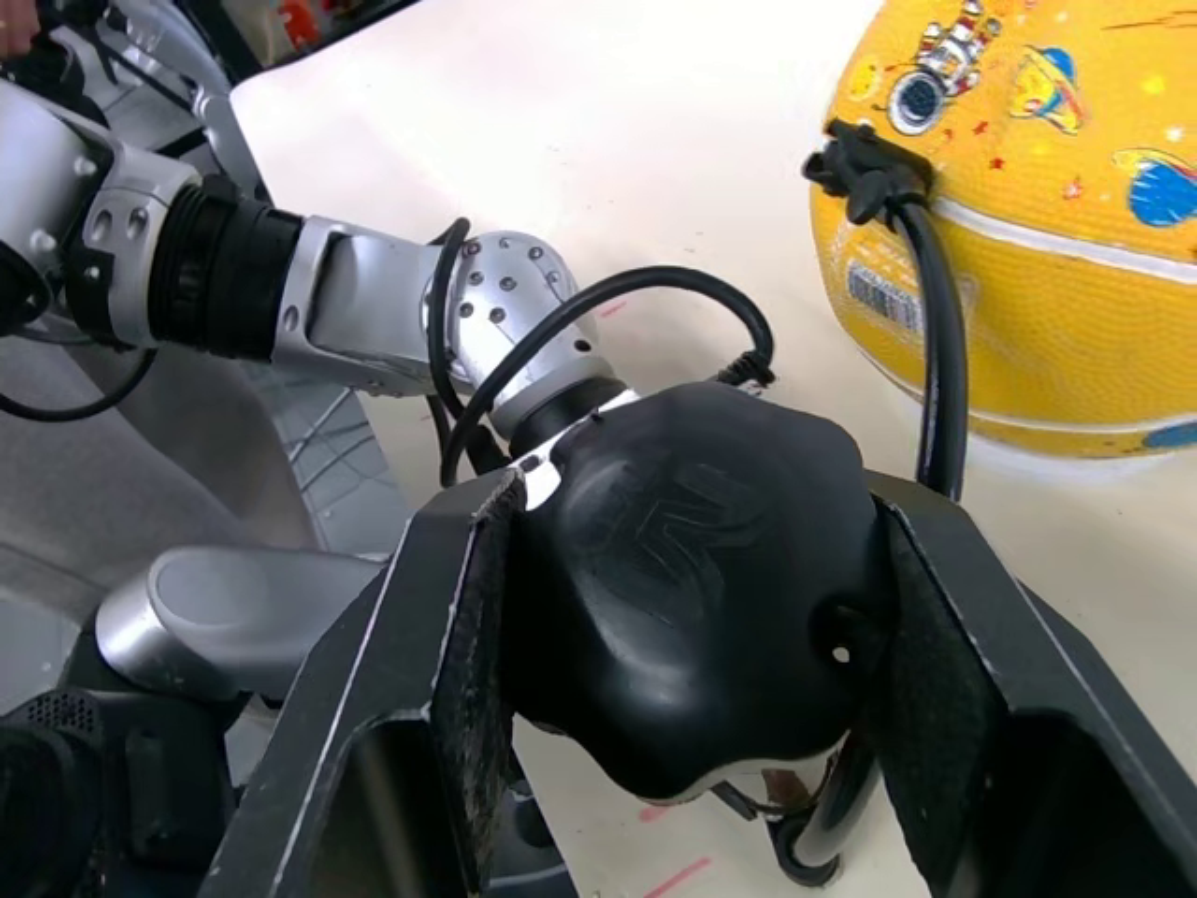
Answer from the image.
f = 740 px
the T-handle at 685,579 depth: 7 centimeters.
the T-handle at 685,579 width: 4 centimeters.
